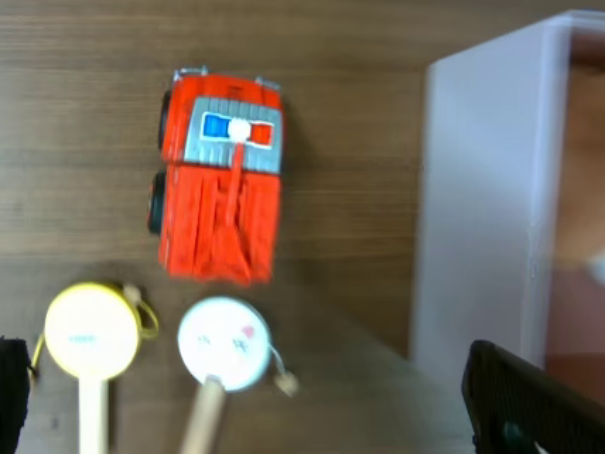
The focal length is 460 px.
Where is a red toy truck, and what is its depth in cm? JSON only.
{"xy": [215, 191], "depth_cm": 19.0}
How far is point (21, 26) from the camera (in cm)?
23.6
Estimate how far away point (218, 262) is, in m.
0.194
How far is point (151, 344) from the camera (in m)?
0.258
